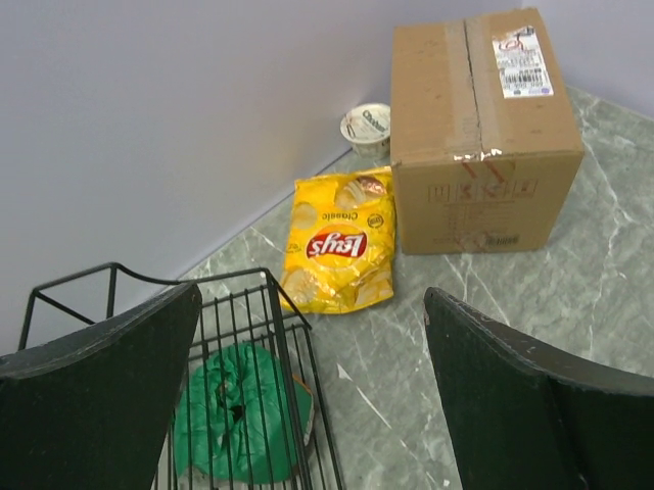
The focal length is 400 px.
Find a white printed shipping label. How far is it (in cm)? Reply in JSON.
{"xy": [518, 55], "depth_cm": 46.3}
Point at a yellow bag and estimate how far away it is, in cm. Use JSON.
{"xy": [341, 239], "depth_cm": 57.2}
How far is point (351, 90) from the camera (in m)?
0.634
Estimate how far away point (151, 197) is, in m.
0.531
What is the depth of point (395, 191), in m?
0.447
